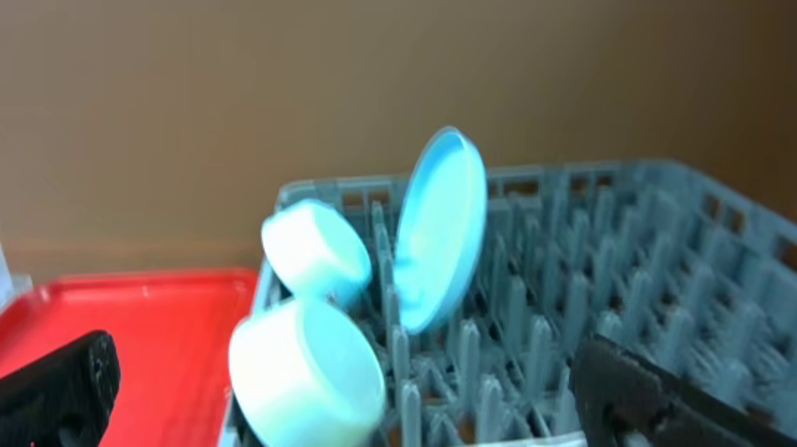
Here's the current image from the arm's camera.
* **the light-blue plate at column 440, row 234 lateral side relative to the gripper:** right
* **TCP to the light-blue plate along tool axis:** 335 mm
